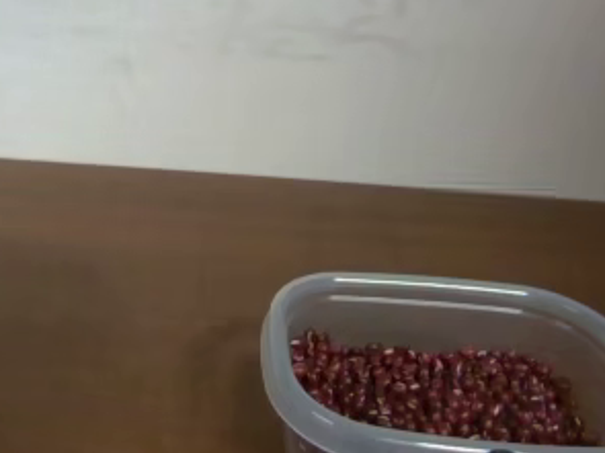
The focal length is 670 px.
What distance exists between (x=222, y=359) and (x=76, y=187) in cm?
25.9

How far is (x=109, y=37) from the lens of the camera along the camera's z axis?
0.565m

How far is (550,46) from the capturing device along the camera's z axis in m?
0.614

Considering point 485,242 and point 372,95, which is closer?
point 485,242

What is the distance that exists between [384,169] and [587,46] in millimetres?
189

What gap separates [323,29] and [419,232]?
189 mm

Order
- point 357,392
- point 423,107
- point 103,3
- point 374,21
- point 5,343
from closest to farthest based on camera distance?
point 357,392, point 5,343, point 103,3, point 374,21, point 423,107

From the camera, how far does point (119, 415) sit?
0.337 metres

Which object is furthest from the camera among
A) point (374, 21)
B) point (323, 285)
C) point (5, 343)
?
point (374, 21)

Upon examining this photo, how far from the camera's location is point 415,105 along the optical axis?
625 millimetres

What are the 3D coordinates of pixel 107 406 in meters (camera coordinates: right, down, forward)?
(-0.103, 0.096, 0.340)

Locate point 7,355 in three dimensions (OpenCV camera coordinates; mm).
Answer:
(-171, 76, 362)

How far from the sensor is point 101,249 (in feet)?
1.579

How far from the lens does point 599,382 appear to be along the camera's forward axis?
332 mm

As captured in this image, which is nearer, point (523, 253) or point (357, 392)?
point (357, 392)

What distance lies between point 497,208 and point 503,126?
7.3 centimetres

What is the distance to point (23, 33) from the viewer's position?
0.554 m

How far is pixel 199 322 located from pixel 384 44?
309 mm

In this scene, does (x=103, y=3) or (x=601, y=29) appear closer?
(x=103, y=3)

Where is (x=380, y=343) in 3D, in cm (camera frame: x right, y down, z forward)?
(3.8, 6.0, 35.6)

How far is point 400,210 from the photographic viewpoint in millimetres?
614

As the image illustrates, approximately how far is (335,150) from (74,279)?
28.9cm

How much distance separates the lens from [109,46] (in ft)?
1.863
